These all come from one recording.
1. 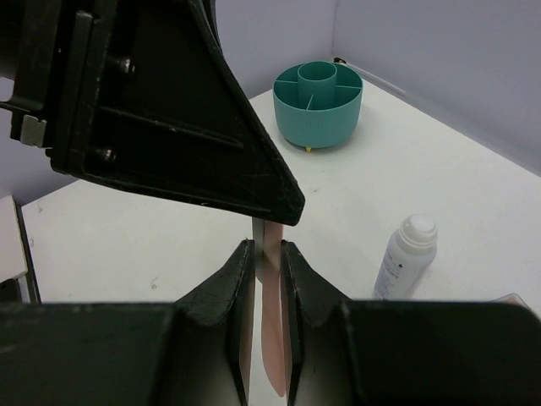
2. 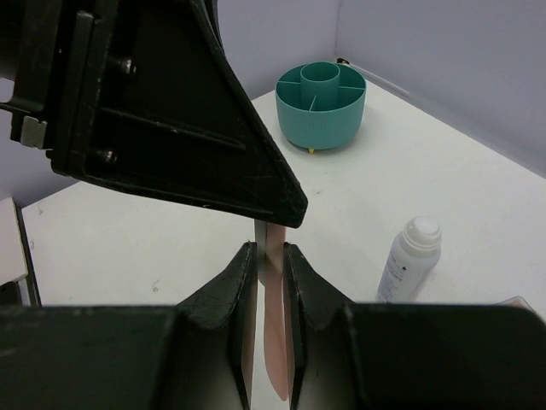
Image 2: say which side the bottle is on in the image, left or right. right
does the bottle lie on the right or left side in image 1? right
